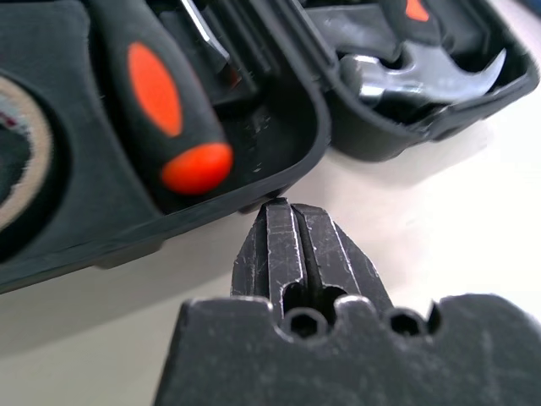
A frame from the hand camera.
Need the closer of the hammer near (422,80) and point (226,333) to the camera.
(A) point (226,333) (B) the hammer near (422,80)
A
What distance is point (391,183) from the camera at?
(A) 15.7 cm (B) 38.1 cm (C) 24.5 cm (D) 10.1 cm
A
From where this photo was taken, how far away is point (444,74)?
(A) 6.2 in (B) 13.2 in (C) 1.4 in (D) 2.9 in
A
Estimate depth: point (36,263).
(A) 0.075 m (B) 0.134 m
A
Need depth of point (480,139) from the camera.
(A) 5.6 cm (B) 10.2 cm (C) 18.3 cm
C
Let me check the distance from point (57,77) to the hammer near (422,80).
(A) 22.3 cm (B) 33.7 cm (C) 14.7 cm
C
